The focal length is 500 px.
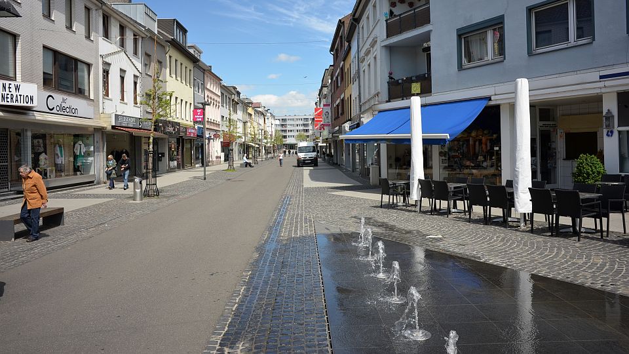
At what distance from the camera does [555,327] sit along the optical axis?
483cm

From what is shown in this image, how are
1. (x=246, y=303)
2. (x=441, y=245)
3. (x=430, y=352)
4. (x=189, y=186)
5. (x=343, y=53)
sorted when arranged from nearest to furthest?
(x=430, y=352) < (x=246, y=303) < (x=441, y=245) < (x=189, y=186) < (x=343, y=53)

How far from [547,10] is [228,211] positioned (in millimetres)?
11544

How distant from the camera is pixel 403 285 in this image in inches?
254

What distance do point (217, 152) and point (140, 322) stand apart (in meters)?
57.4

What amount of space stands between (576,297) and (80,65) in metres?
23.9

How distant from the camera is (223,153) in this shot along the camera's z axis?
67.2 m

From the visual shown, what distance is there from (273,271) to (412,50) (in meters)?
18.6

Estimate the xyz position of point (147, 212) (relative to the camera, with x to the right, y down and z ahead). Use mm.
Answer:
(-5078, 1063, 15305)

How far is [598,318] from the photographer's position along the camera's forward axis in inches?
199

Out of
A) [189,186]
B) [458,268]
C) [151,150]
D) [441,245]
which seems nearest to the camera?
[458,268]

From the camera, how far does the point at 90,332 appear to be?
486cm

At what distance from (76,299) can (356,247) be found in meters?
4.70

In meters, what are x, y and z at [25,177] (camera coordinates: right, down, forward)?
(-5.83, 0.01, 10.17)

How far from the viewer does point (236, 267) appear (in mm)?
7723

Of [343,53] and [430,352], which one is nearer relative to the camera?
[430,352]

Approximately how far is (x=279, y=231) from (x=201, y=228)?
192 centimetres

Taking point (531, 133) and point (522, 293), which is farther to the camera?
point (531, 133)

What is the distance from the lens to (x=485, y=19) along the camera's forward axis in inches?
685

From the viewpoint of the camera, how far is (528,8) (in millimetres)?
15969

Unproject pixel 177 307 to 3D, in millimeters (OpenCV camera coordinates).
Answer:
(-1536, 1469, 5672)

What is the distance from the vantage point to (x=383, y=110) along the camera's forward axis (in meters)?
23.0

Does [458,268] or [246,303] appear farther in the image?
[458,268]
